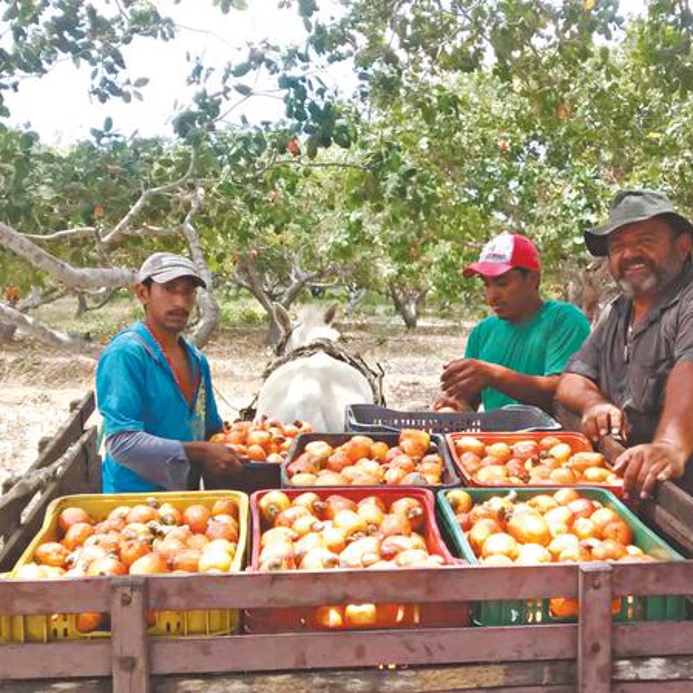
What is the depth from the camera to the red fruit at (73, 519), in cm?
247.7
